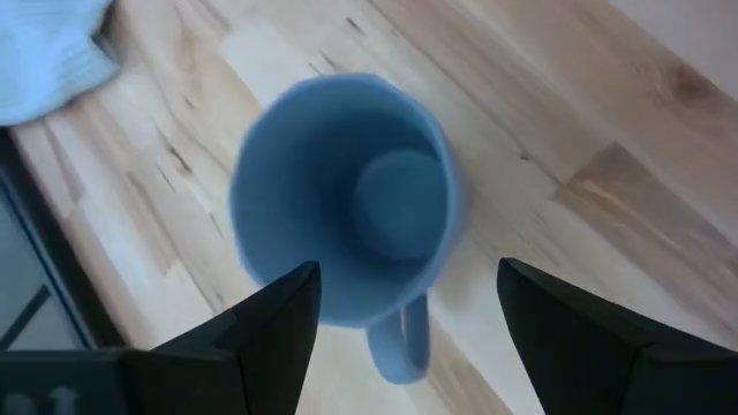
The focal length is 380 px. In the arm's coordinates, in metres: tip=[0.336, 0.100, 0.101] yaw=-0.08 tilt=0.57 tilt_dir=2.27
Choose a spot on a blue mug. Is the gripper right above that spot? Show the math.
Blue mug: pixel (347, 189)
Going straight down, the gripper lands at: (472, 253)
Gap right in the picture ≈ -0.067 m
Gap up in the picture ≈ 0.037 m
Picture right, in the arm's axes = (cos(yaw), sin(yaw)) = (cos(-0.08), sin(-0.08)) = (0.997, -0.080)
Picture up, in the arm's axes = (-sin(yaw), cos(yaw)) = (0.080, 0.997)
Move = gap right × picture right + gap up × picture up = -0.067 × (0.997, -0.080) + 0.037 × (0.080, 0.997) = (-0.064, 0.042) m
Target = tip + move = (0.336, 0.100) + (-0.064, 0.042) = (0.272, 0.142) m
Distance to move = √((-0.064)² + 0.042²) = 0.077 m
Lined up (within 0.02 m)? 0.077 ≥ 0.02, so no
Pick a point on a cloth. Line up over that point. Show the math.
Cloth: pixel (58, 62)
Going straight down, the gripper lands at: (472, 253)
Gap right in the picture ≈ -0.323 m
Gap up in the picture ≈ 0.151 m
Picture right, in the arm's axes = (cos(yaw), sin(yaw)) = (cos(-0.08), sin(-0.08)) = (0.997, -0.080)
Picture up, in the arm's axes = (-sin(yaw), cos(yaw)) = (0.080, 0.997)
Move = gap right × picture right + gap up × picture up = -0.323 × (0.997, -0.080) + 0.151 × (0.080, 0.997) = (-0.310, 0.176) m
Target = tip + move = (0.336, 0.100) + (-0.310, 0.176) = (0.026, 0.276) m
Distance to move = √((-0.310)² + 0.176²) = 0.356 m
Lined up before the move (within 0.02 m)? 0.356 ≥ 0.02, so no
